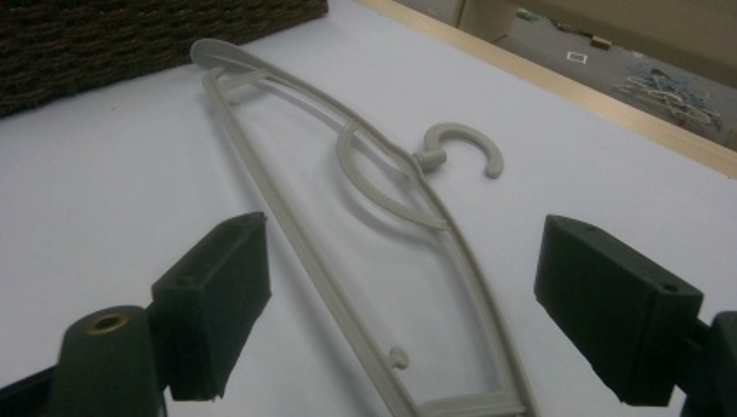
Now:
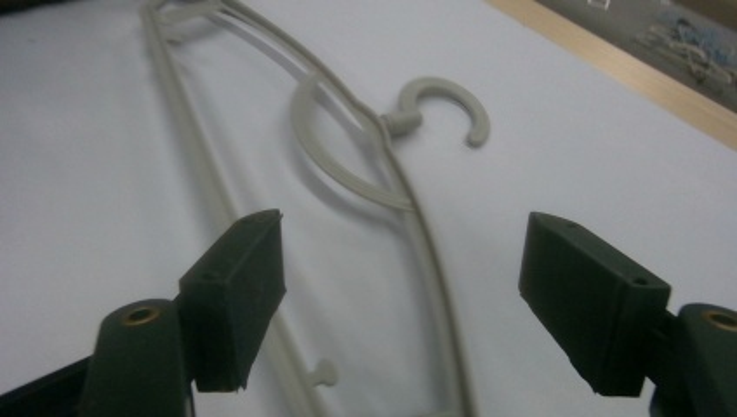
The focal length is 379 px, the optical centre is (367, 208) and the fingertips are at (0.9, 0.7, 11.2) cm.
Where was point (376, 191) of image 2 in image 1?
[415, 214]
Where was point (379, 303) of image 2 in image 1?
[430, 308]
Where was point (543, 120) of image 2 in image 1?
[548, 154]
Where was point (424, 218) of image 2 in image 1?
[460, 232]
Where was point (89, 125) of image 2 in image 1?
[163, 173]
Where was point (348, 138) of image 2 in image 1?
[385, 176]
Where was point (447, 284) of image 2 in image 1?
[487, 289]
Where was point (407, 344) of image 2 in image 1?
[459, 341]
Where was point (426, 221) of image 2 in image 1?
[461, 237]
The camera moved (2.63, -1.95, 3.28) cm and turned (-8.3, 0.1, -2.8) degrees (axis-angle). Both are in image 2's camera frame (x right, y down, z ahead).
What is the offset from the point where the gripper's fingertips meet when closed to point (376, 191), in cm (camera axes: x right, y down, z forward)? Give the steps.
Same point in image 1: (415, 214)
Lens distortion: small
Corrected for the turn = (415, 214) rotated by (8.3, -0.1, 2.8) degrees = (416, 161)
Shift in x = 416 - 376 = 40 px
Pixels from centre = 416 - 367 = 49 px
Depth = (focal length · move right - pixels from centre · move ahead) / shift = (379 · 2.63 - 49 · 3.28) / 40 = (996.77 - 160.72) / 40 = 836.05 / 40 = 20.9 cm
Right of the camera = (x - centre x) · depth / focal length = (376 - 367) · 20.9 / 379 = 0.5 cm
Down from the camera = (y - centre y) · depth / focal length = (191 - 208) · 20.9 / 379 = -0.9 cm
Offset = (right, down, depth) - fingertips = (0.5, -0.9, 20.9) - (0.9, 0.7, 11.2) = (-0.4, -1.6, 9.7) cm
Between the fingers? no
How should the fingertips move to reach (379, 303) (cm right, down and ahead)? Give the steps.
Same point in image 1: (430, 308)
Lens distortion: small
Corrected for the turn = (430, 308) rotated by (8.3, -0.1, 2.8) degrees = (424, 254)
Shift in y = 254 - 303 = -49 px
Pixels from centre = 254 - 208 = 46 px
Depth = (focal length · move down - pixels from centre · move ahead) / shift = (379 · (-1.95) - 46 · 3.28) / (-49) = (-739.05 - 150.88) / (-49) = -889.93 / (-49) = 18.2 cm
Right of the camera = (x - centre x) · depth / focal length = (379 - 367) · 18.2 / 379 = 0.6 cm
Down from the camera = (y - centre y) · depth / focal length = (303 - 208) · 18.2 / 379 = 4.6 cm
Offset = (right, down, depth) - fingertips = (0.6, 4.6, 18.2) - (0.9, 0.7, 11.2) = (-0.3, 3.9, 7.0) cm
Between the fingers? no
